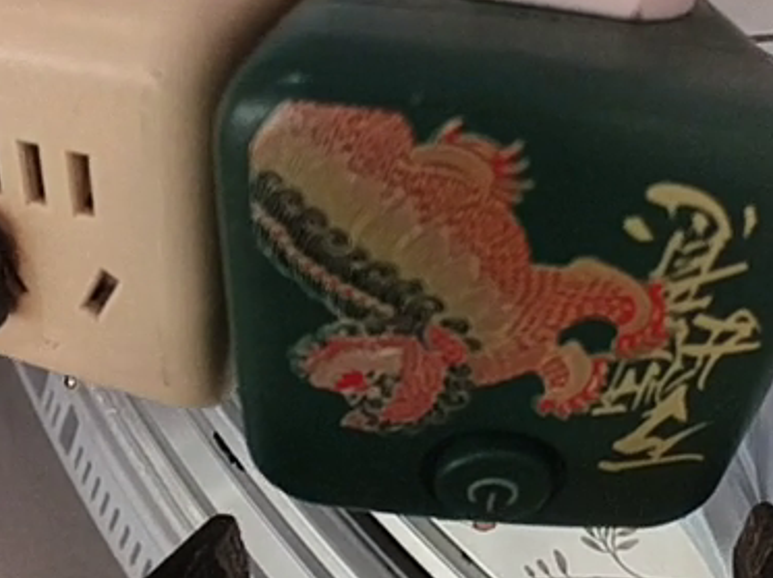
[request] The beige cube adapter stays where it is. Does the dark green socket cube at pixel <527, 235> need to be moved left or right to reach it?
[reply] left
[request] For moving the dark green socket cube at pixel <527, 235> to the beige cube adapter, state the direction in the image: up or down.
[reply] up
